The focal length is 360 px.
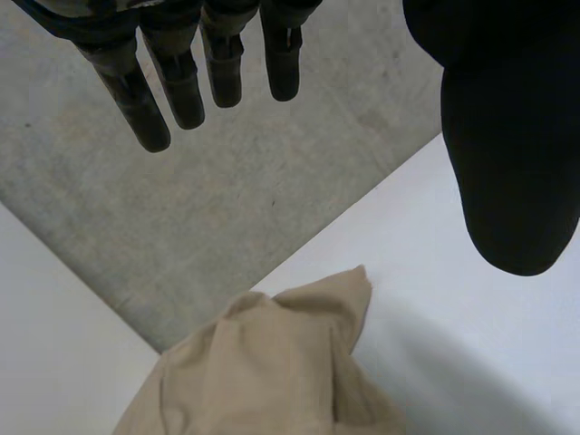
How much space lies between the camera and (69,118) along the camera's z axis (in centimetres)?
60.0

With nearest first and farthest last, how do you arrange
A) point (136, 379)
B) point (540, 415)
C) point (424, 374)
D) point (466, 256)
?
point (540, 415) < point (424, 374) < point (466, 256) < point (136, 379)

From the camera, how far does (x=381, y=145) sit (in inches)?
26.54

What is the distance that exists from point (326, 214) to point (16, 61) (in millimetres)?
582

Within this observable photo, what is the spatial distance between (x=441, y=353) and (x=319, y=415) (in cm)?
9.8

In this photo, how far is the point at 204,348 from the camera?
14.95 inches

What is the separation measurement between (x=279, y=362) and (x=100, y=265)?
49.7cm

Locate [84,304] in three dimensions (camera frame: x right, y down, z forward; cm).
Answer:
(-35.1, 14.4, 60.1)

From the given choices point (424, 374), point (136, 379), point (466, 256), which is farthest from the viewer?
point (136, 379)

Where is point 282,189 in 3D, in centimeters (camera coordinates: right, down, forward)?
(-1.6, -5.7, 66.6)

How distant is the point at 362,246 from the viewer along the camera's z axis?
491mm

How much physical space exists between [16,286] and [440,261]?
56.4cm

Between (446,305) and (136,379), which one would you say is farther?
(136,379)

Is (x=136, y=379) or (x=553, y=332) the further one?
(x=136, y=379)

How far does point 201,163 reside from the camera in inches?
25.19

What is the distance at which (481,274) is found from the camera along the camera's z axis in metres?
0.287

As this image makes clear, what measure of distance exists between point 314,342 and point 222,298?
0.430m

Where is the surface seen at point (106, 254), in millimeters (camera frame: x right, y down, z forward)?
(-338, 62, 649)

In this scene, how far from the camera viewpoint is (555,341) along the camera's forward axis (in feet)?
0.670

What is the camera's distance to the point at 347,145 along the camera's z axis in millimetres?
666

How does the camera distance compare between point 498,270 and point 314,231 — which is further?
point 314,231

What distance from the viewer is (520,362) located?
0.208 metres

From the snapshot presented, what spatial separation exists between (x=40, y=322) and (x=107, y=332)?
12.2 cm
